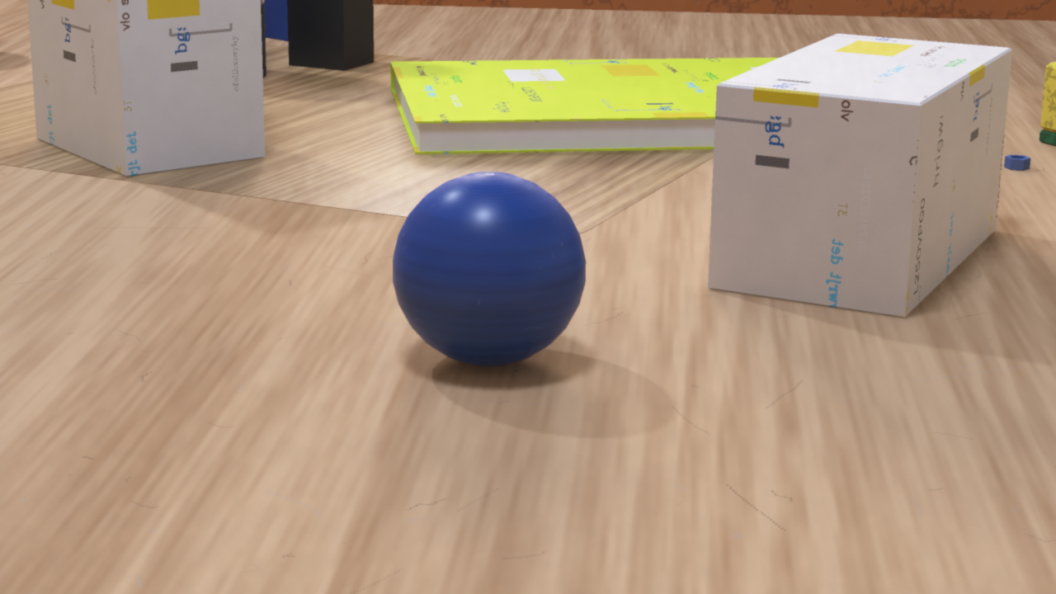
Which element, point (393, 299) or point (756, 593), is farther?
point (393, 299)

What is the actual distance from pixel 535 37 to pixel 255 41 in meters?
0.386

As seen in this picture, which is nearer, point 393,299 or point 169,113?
point 393,299

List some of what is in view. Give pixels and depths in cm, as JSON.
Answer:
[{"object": "ball", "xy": [488, 268], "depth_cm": 50.4}, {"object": "book", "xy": [562, 104], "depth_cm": 85.0}]

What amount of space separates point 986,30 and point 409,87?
0.483m

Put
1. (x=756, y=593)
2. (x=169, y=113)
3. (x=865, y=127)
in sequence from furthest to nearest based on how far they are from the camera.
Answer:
(x=169, y=113) → (x=865, y=127) → (x=756, y=593)

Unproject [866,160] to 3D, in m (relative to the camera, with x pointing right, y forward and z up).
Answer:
(0.108, 0.577, 0.043)

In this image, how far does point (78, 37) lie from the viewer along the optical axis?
0.775 meters

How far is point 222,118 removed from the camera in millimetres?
782

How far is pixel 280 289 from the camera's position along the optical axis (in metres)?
0.608

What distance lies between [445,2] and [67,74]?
2.058 feet

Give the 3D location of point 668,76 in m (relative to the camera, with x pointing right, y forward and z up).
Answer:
(0.072, 0.926, 0.113)

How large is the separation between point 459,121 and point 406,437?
35.0 cm

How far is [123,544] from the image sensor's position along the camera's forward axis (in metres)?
0.414

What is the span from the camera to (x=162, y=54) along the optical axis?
2.484 feet

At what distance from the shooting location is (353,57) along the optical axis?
1.023 metres

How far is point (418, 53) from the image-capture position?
1.080m

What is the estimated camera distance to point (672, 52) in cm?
109.5
